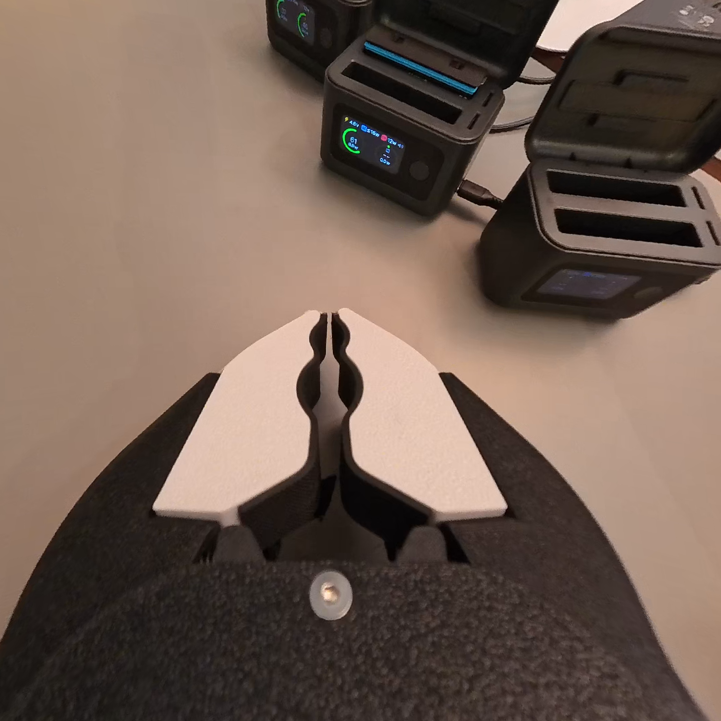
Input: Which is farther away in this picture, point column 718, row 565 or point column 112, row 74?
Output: Point column 112, row 74
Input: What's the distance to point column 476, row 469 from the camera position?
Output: 7.5 centimetres
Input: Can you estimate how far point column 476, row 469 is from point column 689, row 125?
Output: 17.9 centimetres
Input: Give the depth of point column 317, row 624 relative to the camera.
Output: 4.9 centimetres
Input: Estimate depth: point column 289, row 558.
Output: 13.4 centimetres
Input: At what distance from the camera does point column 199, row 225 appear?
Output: 17.4 centimetres
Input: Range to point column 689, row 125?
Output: 15.5 centimetres
